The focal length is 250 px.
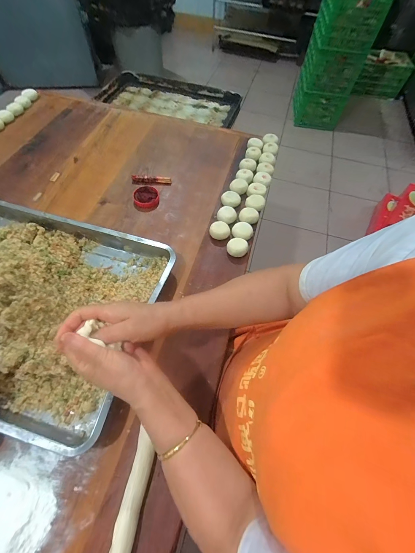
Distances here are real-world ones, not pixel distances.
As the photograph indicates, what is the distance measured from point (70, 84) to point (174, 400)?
267.6 centimetres

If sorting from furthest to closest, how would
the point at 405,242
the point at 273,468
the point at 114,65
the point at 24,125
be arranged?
the point at 114,65 > the point at 24,125 > the point at 405,242 > the point at 273,468

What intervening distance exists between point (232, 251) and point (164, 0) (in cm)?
199.6

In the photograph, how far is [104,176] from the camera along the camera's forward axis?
0.711 meters

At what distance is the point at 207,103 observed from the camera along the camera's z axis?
1111mm

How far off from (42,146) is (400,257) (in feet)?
3.134

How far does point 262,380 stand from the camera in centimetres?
28.2

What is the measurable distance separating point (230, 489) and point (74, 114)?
3.467ft

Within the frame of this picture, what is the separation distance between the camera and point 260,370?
0.296 meters

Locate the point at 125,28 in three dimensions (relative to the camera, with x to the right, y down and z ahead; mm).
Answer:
(-539, -1633, 1619)

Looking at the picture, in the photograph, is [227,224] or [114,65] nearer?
[227,224]

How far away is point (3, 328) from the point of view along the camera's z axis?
1.315 feet

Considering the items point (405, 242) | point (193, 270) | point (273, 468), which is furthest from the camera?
point (193, 270)

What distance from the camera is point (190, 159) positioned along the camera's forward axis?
2.468ft

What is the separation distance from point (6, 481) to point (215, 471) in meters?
0.330

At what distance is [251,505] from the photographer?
27.5 cm

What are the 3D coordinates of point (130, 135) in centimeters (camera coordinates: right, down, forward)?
(-24.6, -45.2, 78.7)

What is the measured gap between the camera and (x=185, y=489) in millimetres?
274

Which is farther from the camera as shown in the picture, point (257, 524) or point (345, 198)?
point (345, 198)

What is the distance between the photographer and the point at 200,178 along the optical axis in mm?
729

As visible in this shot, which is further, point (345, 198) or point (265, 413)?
point (345, 198)

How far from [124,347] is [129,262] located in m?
0.269

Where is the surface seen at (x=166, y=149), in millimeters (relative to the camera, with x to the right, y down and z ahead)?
(-127, -394, 767)
